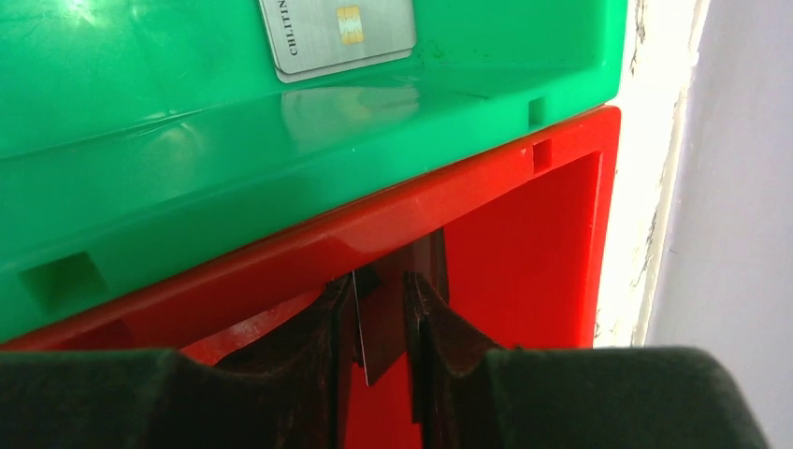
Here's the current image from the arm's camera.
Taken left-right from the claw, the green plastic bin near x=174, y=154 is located 36mm left.
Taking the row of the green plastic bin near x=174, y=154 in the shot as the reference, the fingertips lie below it.
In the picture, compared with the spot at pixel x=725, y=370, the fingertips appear higher.
